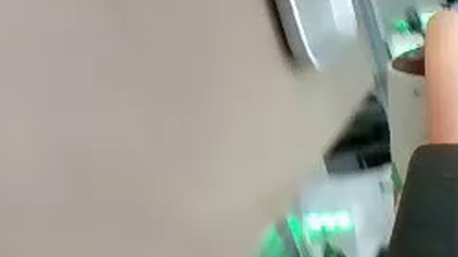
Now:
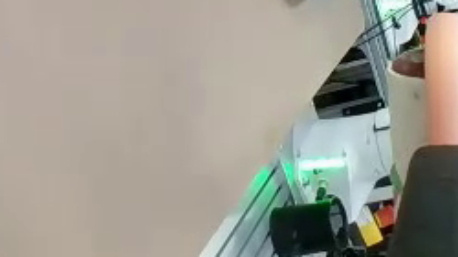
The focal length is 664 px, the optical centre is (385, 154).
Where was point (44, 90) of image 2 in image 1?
[43, 193]
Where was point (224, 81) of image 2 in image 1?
[223, 161]
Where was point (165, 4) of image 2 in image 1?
[164, 92]
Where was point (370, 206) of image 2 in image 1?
out of view
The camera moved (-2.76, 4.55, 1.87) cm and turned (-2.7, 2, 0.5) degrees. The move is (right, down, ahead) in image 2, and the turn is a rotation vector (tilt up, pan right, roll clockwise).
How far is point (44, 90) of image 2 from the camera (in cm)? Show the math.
Match in image 1: (43, 193)
Lens distortion: too large to triangulate
Depth by eye: about 34.7 cm
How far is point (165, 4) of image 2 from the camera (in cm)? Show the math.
Match in image 1: (164, 92)
Lens distortion: too large to triangulate
Depth by eye: about 50.7 cm
